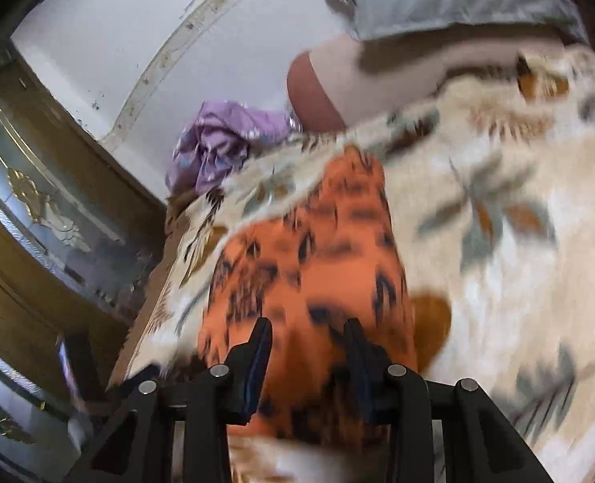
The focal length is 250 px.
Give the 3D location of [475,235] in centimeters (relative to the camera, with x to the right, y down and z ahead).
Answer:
(16.2, -0.8, 18.1)

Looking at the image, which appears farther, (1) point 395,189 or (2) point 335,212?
(1) point 395,189

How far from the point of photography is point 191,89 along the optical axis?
727mm

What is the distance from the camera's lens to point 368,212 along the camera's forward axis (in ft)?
0.651

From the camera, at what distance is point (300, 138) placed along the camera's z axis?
0.518 metres

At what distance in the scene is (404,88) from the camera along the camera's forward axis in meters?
0.384

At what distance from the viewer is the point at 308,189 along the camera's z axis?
15.80 inches

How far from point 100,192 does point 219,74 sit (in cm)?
70.0

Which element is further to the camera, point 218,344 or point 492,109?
point 492,109

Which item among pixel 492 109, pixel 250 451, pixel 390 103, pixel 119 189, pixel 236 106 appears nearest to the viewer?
pixel 250 451

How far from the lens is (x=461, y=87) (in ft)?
1.030

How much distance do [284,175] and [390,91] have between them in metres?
0.281

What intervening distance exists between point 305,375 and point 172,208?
0.705 metres

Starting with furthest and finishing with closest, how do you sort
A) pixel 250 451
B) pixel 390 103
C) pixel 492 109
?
pixel 390 103 > pixel 492 109 > pixel 250 451

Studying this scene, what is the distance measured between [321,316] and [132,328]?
614 mm

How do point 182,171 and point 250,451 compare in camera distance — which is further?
point 182,171

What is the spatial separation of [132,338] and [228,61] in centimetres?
88.0

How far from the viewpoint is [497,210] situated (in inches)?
7.00

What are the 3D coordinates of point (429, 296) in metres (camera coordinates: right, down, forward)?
(0.108, 0.044, 0.176)

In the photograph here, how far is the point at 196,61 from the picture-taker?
2.100 ft

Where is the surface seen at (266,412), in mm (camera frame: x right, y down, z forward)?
(-22, 113, 133)

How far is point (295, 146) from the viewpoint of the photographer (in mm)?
507
